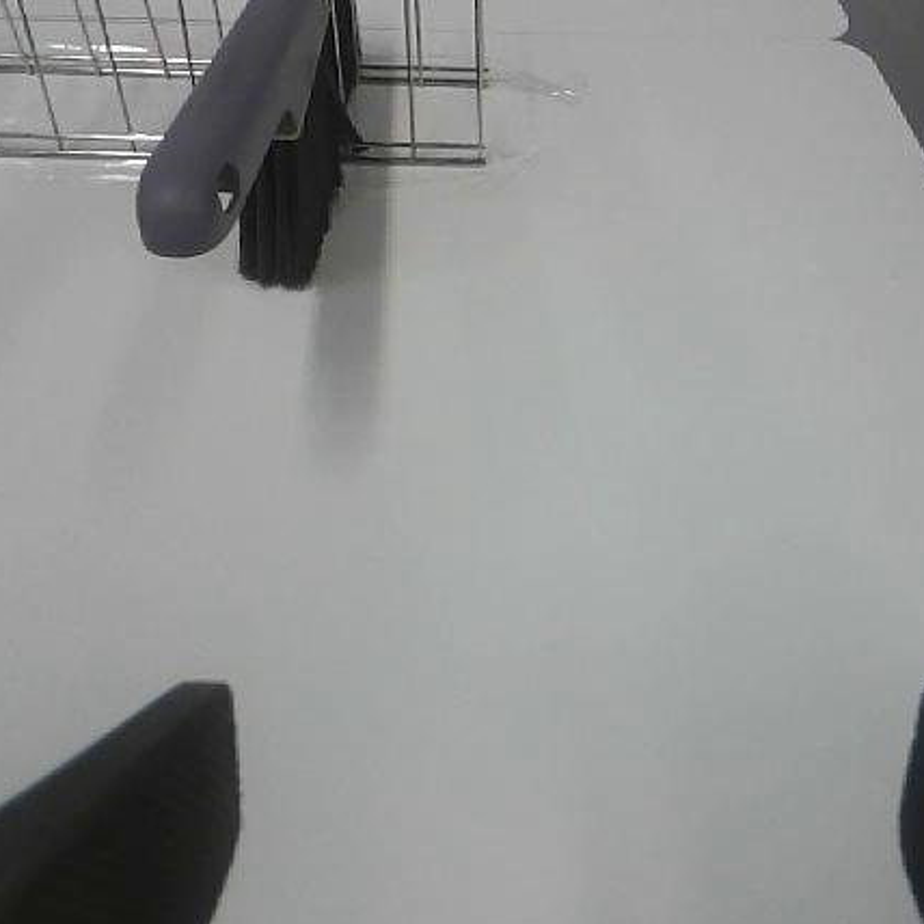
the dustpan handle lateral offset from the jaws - Left: 0.109 meters.
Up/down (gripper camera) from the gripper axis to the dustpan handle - Up.
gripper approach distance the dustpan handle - 0.315 meters.
